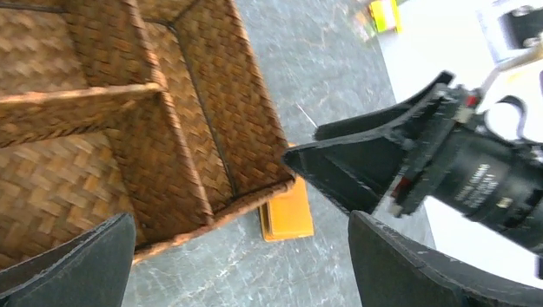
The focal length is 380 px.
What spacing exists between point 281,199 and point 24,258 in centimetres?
23.6

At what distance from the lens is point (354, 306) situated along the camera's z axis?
18.50 inches

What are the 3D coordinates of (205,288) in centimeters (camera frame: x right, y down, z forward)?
(-5.5, 11.3, 30.5)

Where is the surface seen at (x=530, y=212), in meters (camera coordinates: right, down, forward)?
(0.158, 0.037, 0.238)

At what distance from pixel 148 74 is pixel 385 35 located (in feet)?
2.548

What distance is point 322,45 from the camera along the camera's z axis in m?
0.624

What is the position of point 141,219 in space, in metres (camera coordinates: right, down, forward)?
(-0.096, 0.049, 0.267)

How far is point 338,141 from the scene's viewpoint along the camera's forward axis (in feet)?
0.852

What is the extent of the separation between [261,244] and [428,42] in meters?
0.670

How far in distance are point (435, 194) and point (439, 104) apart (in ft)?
0.231

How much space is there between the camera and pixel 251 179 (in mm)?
340

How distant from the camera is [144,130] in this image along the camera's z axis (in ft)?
0.815

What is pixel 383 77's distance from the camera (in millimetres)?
815

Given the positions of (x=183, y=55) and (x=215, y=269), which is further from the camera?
(x=183, y=55)

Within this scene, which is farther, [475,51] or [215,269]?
[475,51]

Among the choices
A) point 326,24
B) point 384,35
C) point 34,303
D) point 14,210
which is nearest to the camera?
point 34,303

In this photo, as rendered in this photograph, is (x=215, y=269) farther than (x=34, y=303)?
Yes

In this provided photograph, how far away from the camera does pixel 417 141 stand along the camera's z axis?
229 mm

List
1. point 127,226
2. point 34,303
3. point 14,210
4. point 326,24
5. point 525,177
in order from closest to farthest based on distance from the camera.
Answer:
point 34,303 < point 127,226 < point 14,210 < point 525,177 < point 326,24

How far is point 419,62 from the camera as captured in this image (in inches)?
33.49

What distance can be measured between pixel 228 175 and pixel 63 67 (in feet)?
0.544

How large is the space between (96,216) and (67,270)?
0.577 ft

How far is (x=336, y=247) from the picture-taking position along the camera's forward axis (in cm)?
47.9
